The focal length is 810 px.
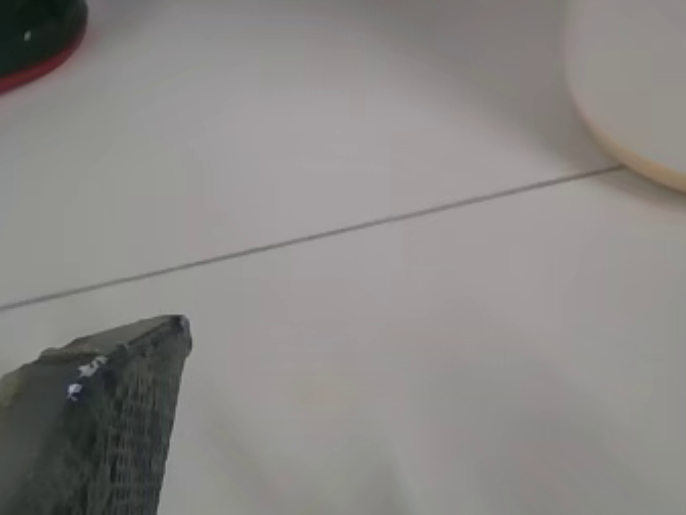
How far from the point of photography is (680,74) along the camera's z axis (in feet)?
0.743

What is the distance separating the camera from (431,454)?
0.189 metres

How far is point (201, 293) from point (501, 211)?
0.097 m

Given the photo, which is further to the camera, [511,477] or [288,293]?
[288,293]

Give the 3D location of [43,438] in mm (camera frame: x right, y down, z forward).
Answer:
(-24, 15, 65)

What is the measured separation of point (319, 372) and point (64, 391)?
0.470 feet

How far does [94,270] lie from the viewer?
25.4 cm

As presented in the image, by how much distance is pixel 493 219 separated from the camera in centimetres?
25.4

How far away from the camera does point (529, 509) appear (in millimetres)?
173

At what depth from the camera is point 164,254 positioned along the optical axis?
0.257 m

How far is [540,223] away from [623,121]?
4.1cm

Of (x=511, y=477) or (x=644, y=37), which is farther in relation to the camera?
(x=644, y=37)

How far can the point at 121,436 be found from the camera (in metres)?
0.078

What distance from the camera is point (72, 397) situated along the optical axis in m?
0.071

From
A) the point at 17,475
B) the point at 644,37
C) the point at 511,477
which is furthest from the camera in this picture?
the point at 644,37

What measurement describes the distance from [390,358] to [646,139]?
0.106 m

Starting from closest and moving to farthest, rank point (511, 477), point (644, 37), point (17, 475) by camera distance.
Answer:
point (17, 475)
point (511, 477)
point (644, 37)

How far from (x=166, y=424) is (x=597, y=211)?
19.2 centimetres

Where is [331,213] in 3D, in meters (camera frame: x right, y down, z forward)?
(-0.003, -0.014, 0.265)

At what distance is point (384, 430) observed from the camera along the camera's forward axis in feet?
0.641

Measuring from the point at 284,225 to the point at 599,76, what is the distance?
11.0cm

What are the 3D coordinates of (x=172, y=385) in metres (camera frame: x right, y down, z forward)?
(-0.020, 0.015, 0.096)
